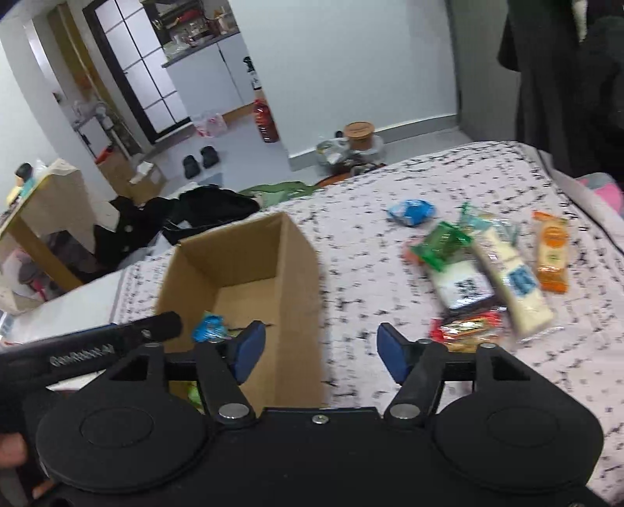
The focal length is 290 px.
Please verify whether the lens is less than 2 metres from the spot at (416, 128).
Yes.

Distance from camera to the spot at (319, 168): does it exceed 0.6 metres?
Yes.

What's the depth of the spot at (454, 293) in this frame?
0.3 metres.

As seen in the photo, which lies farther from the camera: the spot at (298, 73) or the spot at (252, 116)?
The spot at (252, 116).

